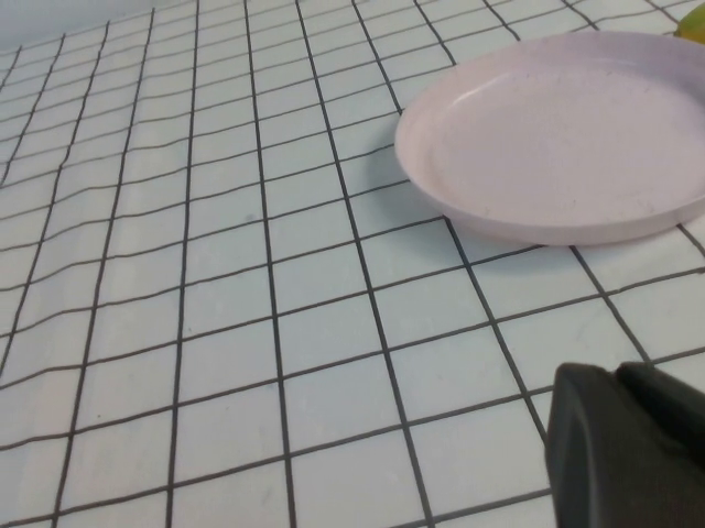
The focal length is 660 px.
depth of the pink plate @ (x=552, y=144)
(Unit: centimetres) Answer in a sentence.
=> The range from the camera to the pink plate @ (x=552, y=144) is 37.3 cm.
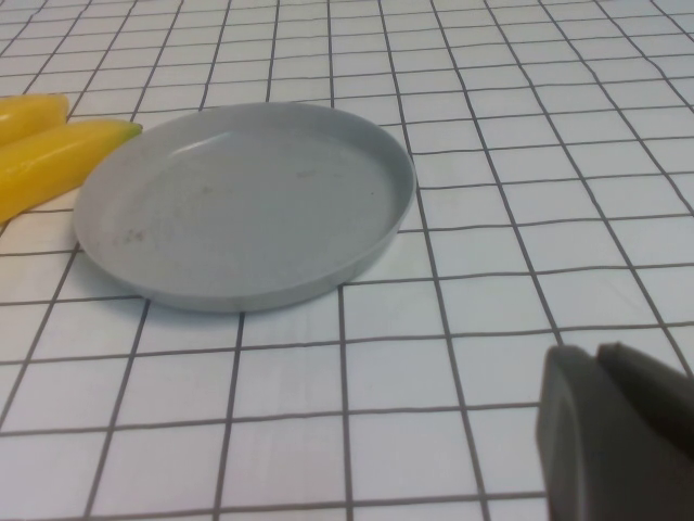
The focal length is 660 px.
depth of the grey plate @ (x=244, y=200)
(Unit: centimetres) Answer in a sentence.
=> The range from the camera to the grey plate @ (x=244, y=200) is 39.4 cm.
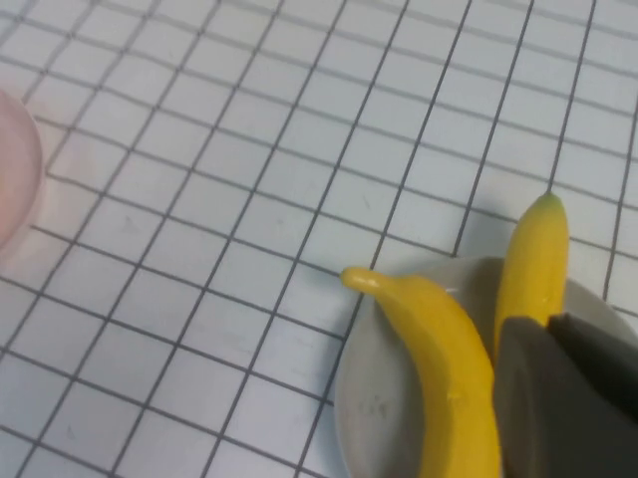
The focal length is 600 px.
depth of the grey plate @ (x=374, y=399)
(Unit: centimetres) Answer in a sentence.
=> The range from the camera to the grey plate @ (x=374, y=399) is 35.9 cm.
